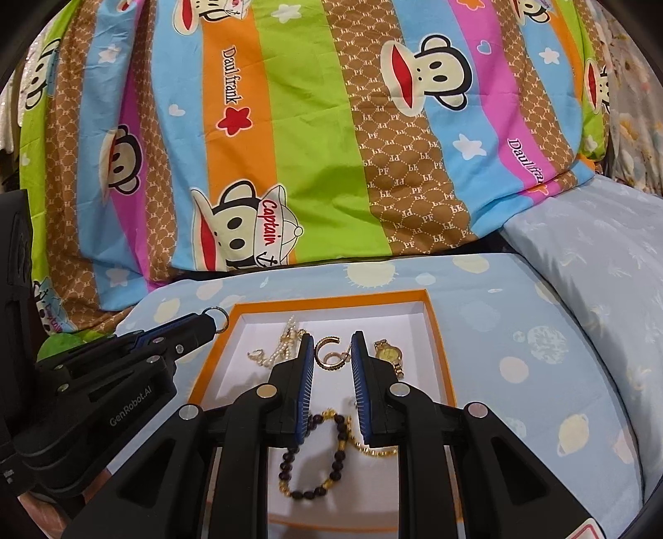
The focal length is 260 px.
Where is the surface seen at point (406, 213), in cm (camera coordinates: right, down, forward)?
(11.2, -9.9, 36.9)

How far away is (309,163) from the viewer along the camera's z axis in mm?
399

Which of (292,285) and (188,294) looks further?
(188,294)

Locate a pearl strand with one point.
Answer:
[286, 344]

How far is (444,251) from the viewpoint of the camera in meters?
0.378

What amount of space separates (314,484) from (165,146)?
23.96 inches

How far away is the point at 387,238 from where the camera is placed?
40.3cm

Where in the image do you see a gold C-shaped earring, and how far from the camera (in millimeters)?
(330,358), 231 millimeters

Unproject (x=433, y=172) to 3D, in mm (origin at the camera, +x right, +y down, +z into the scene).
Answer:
(170, -179, 383)

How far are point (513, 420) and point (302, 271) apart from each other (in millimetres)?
305

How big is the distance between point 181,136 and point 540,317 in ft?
2.058

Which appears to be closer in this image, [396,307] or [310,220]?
[396,307]

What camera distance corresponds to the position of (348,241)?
41.2cm

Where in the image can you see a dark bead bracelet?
(315,460)

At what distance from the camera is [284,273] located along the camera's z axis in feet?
1.176

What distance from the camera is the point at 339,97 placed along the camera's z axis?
1.258ft

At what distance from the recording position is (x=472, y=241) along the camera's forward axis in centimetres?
33.9

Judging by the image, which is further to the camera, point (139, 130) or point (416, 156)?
point (139, 130)

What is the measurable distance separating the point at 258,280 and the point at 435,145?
0.365 meters

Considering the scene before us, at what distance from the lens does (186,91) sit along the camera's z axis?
0.353 m
